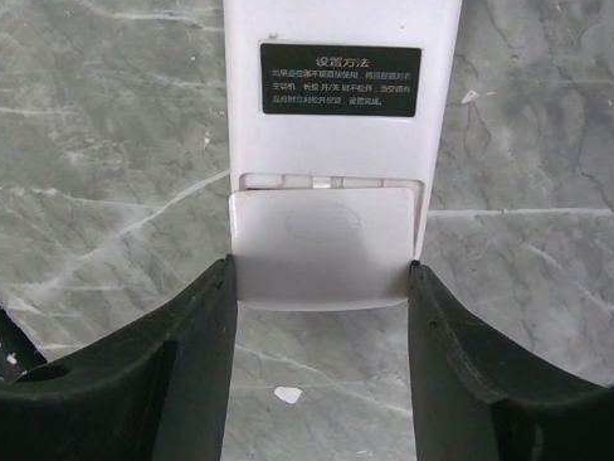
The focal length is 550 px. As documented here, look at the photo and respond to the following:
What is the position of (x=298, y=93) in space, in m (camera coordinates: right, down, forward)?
(-0.002, -0.034, 0.134)

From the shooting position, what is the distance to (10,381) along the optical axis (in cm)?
20.4

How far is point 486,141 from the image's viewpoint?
0.15 metres

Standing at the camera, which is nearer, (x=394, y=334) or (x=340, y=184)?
(x=340, y=184)

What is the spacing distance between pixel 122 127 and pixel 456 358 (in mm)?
114

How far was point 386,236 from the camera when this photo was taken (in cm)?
15.0

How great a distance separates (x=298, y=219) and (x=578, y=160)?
85 mm

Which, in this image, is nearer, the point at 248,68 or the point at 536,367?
the point at 536,367

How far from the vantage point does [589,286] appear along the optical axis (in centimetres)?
17.9

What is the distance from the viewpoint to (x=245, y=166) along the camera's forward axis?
0.483ft

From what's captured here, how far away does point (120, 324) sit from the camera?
191mm

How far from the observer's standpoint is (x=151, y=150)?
0.517ft

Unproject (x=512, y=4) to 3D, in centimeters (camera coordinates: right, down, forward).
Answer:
(5.3, -5.8, 13.4)

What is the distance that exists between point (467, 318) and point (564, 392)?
35mm

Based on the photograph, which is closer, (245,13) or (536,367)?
(536,367)

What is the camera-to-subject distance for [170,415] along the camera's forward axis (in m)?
0.09

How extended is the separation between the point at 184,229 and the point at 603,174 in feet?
0.42

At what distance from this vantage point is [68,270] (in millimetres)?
180

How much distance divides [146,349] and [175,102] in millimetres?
83

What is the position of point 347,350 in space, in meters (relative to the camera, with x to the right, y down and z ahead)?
(0.015, 0.042, 0.195)

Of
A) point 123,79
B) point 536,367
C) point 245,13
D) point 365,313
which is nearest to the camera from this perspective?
point 536,367

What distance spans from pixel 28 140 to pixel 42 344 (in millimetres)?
76

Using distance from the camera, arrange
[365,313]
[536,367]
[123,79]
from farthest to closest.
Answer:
1. [365,313]
2. [123,79]
3. [536,367]
